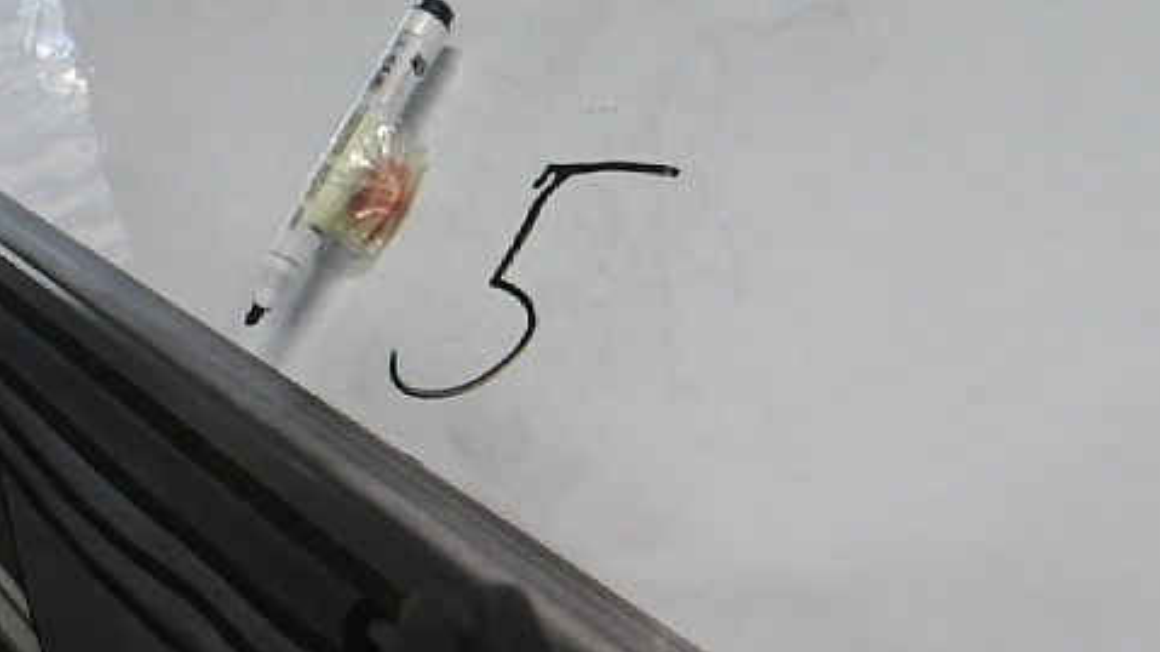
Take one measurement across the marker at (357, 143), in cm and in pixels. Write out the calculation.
Actual span ≈ 13.4 cm
Edges: (250, 326), (442, 0)
Span in the image = √((442 - 250)² + (326 - 0)²) = 378 px
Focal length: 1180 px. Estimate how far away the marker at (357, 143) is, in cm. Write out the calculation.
Depth = focal length · actual span / span in the image = 1180 · 13.4 / 378 = 41.8 cm
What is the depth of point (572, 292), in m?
0.359
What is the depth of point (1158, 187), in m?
0.273
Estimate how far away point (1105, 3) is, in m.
0.296
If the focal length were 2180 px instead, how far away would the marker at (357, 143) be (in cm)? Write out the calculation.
Depth = focal length · actual span / span in the image = 2180 · 13.4 / 378 = 77.3 cm
